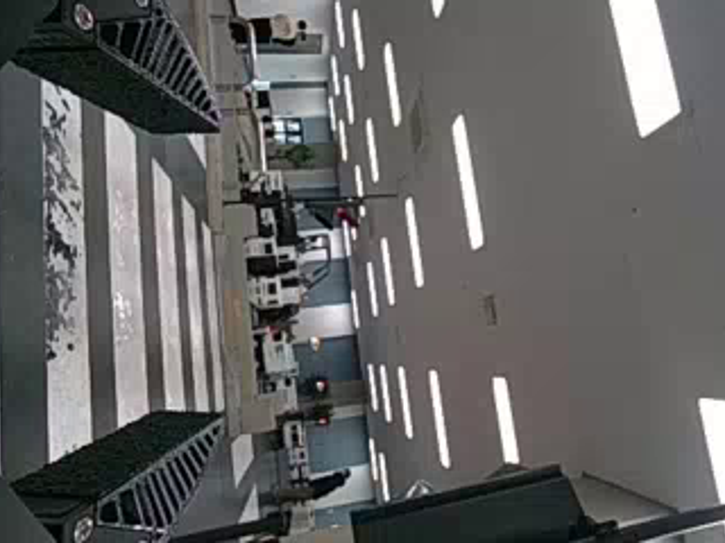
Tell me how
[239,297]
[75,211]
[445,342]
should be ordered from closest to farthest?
[75,211] < [445,342] < [239,297]

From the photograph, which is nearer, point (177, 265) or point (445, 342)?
point (177, 265)

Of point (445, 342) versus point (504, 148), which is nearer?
point (504, 148)

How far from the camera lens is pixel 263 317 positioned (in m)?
10.219

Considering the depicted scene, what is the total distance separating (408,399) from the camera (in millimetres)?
8336

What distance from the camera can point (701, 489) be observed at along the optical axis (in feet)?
6.567

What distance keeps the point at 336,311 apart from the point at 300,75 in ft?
20.945

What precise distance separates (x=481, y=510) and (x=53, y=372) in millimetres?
1887

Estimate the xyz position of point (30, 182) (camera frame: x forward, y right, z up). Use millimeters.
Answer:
(2224, -1418, 385)

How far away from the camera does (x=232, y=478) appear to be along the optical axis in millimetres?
6143

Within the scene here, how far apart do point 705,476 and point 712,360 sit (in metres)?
0.525

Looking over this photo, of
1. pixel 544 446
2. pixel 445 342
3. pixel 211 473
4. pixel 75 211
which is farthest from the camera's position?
pixel 445 342

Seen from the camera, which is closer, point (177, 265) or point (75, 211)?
point (75, 211)

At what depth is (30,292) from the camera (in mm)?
2134

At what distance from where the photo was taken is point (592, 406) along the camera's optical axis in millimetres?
2816

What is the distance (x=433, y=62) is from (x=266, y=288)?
17.814 feet

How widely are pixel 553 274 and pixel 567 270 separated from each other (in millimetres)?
183

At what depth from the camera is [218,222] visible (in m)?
6.563

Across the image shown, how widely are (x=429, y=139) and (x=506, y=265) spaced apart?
7.964ft

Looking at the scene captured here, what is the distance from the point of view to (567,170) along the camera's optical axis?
2.838 metres

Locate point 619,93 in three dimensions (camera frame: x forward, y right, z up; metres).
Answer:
(2.297, 1.260, 0.873)

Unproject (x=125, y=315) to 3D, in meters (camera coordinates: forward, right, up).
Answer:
(3.162, -1.452, -0.273)

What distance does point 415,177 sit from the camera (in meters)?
6.569
